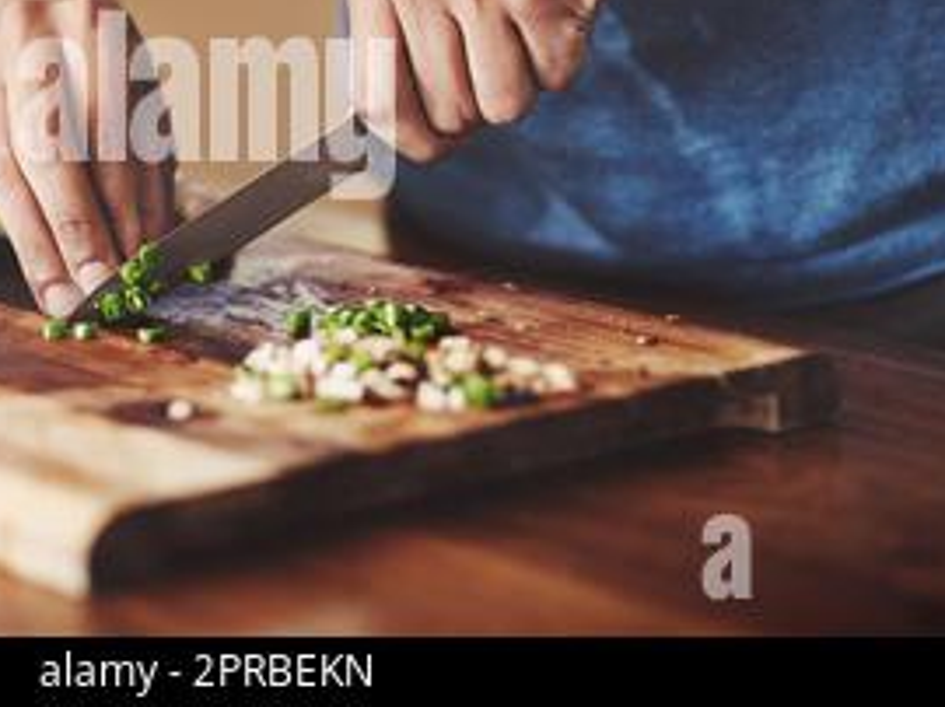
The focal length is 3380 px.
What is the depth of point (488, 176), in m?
1.48
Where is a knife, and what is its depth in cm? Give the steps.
Pixel: (253, 208)
Edge pixels: (71, 316), (365, 138)
Span in pixels = sqrt((365 - 71)^2 + (316 - 138)^2) = 344 px
Real span: about 13.3 cm
Distance = focal length * real span / span in pixels = 3380 * 13.3 / 344 = 130.7 cm
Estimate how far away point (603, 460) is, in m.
1.14
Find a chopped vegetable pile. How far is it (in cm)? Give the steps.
Pixel: (390, 362)
Edge pixels: (250, 355), (572, 372)
Span in pixels = sqrt((572 - 250)^2 + (372 - 355)^2) = 322 px
Real span: about 11.2 cm
Distance = focal length * real span / span in pixels = 3380 * 11.2 / 322 = 117.6 cm
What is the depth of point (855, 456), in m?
1.14
